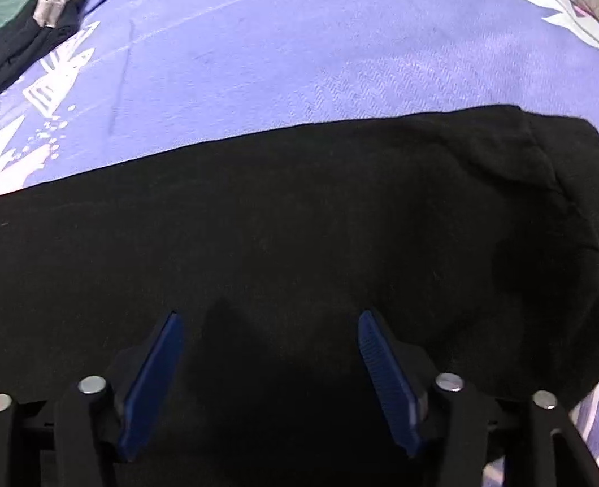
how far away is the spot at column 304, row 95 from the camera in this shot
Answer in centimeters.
The camera sees the spot at column 304, row 95 at a depth of 19.1 cm.

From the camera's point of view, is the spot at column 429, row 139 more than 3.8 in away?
Yes.

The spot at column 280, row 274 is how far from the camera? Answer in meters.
The spot at column 280, row 274 has a depth from the camera of 0.140 m.

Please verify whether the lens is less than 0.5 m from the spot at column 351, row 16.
Yes.

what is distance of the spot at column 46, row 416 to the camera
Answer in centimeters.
From where the picture was taken, the spot at column 46, row 416 is about 6.1 cm away.

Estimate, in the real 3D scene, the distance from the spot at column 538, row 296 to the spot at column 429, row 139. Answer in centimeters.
Taking depth into account, the spot at column 538, row 296 and the spot at column 429, row 139 are 8.1 cm apart.

